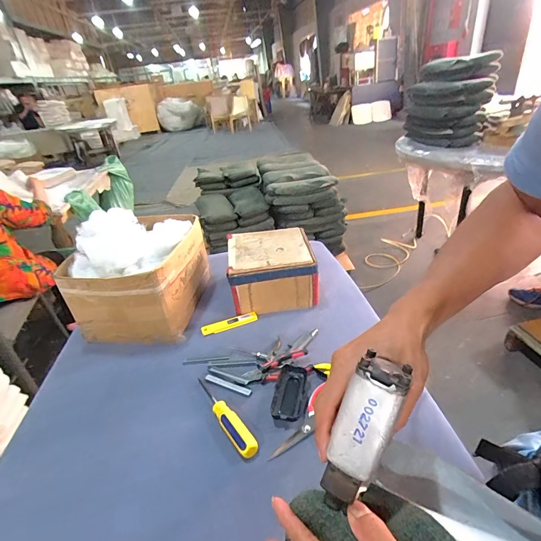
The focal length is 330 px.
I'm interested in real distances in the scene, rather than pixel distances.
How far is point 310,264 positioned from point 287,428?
362mm

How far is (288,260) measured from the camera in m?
0.798

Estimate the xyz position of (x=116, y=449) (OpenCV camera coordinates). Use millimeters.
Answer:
(-270, 314, 587)

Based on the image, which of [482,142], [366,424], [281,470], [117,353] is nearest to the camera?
[366,424]

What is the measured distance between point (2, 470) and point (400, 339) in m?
0.703

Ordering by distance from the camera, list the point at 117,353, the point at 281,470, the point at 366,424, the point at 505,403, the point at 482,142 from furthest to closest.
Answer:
the point at 482,142 → the point at 505,403 → the point at 117,353 → the point at 281,470 → the point at 366,424

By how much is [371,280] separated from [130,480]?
1.990m

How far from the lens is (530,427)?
1460 millimetres

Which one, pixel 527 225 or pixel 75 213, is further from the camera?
pixel 75 213

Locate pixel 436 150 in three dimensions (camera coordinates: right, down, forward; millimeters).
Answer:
(927, -673, 1872)

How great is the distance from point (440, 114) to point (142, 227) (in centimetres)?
178.8

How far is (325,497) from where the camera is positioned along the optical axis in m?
0.296

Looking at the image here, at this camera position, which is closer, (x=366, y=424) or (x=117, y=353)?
(x=366, y=424)

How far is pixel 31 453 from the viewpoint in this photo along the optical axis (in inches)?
23.52

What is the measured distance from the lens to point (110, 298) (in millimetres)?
714

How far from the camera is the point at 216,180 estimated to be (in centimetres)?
248.2

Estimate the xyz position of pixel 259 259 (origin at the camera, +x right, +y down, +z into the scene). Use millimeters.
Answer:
(-26, -26, 818)

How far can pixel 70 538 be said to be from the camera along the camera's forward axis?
488 millimetres

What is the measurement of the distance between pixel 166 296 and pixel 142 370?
0.564ft

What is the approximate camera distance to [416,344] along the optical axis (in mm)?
311

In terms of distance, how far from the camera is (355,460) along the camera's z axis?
10.34 inches

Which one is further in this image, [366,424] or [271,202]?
[271,202]

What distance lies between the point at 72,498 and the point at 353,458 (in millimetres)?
510
